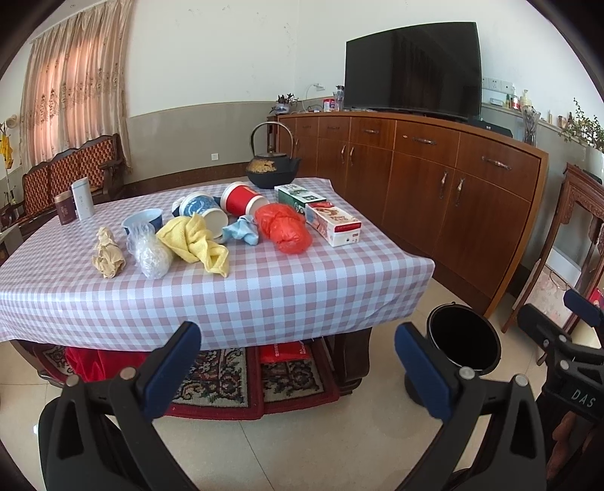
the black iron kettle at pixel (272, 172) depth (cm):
57.3
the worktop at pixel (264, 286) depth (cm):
28.5
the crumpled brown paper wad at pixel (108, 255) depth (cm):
26.3
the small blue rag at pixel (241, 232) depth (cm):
33.2
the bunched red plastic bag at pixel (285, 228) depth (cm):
31.2
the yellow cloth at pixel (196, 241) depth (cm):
30.2
